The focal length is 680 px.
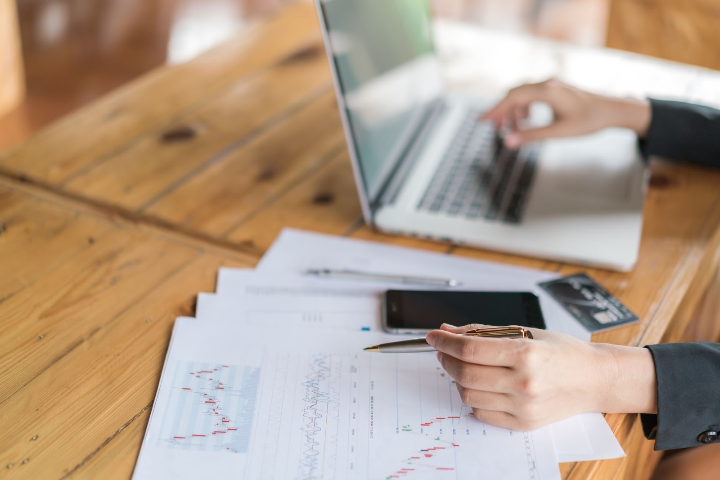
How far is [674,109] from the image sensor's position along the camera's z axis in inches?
41.7

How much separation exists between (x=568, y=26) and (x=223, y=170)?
2.60 m

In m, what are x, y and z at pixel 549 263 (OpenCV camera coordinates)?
(0.25, 0.03, 0.90)

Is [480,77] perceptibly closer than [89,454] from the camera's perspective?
No

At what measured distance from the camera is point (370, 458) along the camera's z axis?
631 millimetres

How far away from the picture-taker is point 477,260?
2.95 feet

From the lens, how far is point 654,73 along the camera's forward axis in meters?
1.34

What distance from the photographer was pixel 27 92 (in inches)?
105

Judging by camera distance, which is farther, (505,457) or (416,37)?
(416,37)

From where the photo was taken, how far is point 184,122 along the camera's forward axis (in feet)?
3.83

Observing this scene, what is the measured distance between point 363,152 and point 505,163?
0.27m

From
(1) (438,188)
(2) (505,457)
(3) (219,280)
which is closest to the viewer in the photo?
(2) (505,457)

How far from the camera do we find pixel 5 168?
3.41 ft

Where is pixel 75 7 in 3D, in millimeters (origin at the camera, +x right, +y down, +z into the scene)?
(-1407, -1150, 3377)

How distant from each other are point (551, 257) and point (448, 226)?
0.14 metres

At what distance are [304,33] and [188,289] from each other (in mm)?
801

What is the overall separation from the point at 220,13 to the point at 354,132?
2.81 m

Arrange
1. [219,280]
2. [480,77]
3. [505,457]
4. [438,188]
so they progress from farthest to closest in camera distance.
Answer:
[480,77] > [438,188] > [219,280] > [505,457]

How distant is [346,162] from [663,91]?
632mm

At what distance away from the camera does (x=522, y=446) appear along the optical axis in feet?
2.12

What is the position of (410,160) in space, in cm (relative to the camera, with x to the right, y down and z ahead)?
(8, -12, 105)

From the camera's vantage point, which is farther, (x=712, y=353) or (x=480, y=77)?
(x=480, y=77)

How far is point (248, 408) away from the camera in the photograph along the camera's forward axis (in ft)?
2.22
